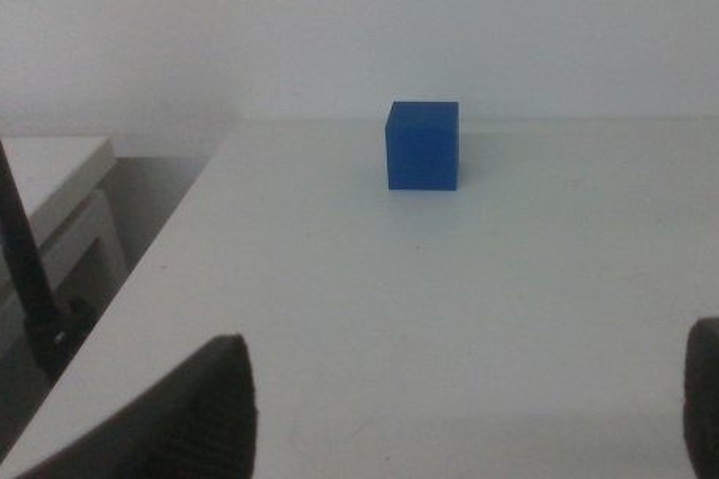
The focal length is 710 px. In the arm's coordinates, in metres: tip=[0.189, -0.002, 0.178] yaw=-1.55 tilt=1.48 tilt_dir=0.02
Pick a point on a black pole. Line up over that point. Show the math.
Black pole: at (54, 331)
Going straight down, the gripper lands: below the image
Error right in the image ~ -0.265 m
Error up in the image ~ 0.283 m
Image right, in the arm's axes = (cos(yaw), sin(yaw)) = (cos(-1.55), sin(-1.55)) = (0.021, -1.000)
Image up, in the arm's axes = (-sin(yaw), cos(yaw)) = (1.000, 0.021)
Move = error right * image right + error up * image up = -0.265 * (0.021, -1.000) + 0.283 * (1.000, 0.021) = (0.277, 0.271) m
New position = tip + move = (0.189, -0.002) + (0.277, 0.271) = (0.466, 0.269) m
Length of the move = sqrt(0.277**2 + 0.271**2) = 0.388 m
Lined up before the move (within 0.02 m)? 0.388 >= 0.02, so no
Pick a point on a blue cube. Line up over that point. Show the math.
Blue cube: at (423, 124)
Going straight down, the gripper lands: below the image
Error right in the image ~ -0.025 m
Error up in the image ~ 0.387 m
Image right, in the arm's axes = (cos(yaw), sin(yaw)) = (cos(-1.55), sin(-1.55)) = (0.021, -1.000)
Image up, in the arm's axes = (-sin(yaw), cos(yaw)) = (1.000, 0.021)
Move = error right * image right + error up * image up = -0.025 * (0.021, -1.000) + 0.387 * (1.000, 0.021) = (0.386, 0.033) m
New position = tip + move = (0.189, -0.002) + (0.386, 0.033) = (0.575, 0.031) m
Length of the move = sqrt(0.386**2 + 0.033**2) = 0.387 m
Lined up before the move (within 0.02 m)? 0.387 >= 0.02, so no
